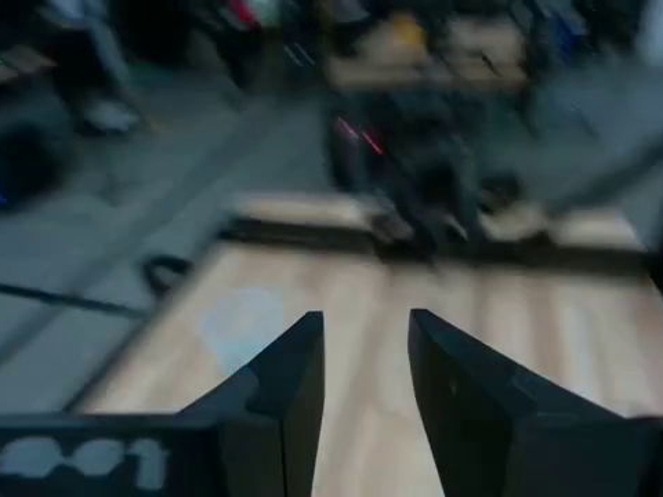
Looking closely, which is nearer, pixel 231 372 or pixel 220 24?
pixel 231 372

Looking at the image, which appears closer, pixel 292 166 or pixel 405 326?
pixel 405 326

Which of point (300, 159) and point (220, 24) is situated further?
point (220, 24)

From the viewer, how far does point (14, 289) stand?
2.18 metres

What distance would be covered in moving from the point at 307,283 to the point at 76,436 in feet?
2.21

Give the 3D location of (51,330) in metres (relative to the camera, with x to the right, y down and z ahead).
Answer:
(-1.200, 0.352, 1.900)

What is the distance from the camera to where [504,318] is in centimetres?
60.6

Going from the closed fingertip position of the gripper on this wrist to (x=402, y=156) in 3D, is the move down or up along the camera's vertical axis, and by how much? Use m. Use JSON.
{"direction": "up", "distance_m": 0.141}

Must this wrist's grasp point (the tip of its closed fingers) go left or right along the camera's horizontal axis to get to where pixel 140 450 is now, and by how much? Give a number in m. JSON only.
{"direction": "left", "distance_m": 0.025}

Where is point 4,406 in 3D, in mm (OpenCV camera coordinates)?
(-1177, 570, 1588)

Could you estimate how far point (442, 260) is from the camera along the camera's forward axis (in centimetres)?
72.5

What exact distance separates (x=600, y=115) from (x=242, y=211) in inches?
104.55

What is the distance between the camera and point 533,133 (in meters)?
2.59

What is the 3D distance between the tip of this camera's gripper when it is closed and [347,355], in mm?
486

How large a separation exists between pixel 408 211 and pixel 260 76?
364.0 cm

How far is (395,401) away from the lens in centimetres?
51.8

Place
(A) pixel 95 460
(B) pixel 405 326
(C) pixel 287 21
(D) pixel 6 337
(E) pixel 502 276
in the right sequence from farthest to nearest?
(C) pixel 287 21 > (D) pixel 6 337 > (E) pixel 502 276 > (B) pixel 405 326 > (A) pixel 95 460

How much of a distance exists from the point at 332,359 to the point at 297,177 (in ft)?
7.75

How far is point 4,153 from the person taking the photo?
2.80 meters

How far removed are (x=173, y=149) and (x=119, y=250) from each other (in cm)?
134.6

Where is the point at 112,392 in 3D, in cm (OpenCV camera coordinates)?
(-28.1, 18.5, 56.8)

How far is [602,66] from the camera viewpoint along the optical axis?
3.35 m

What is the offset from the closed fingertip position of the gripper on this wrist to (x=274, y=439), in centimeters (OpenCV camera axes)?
(-1.6, 0.1, -6.0)

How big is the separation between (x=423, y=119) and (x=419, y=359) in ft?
1.85

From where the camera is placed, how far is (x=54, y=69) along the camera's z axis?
321.7 cm

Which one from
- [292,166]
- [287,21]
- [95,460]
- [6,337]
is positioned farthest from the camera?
[287,21]

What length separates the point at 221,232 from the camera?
0.85 m
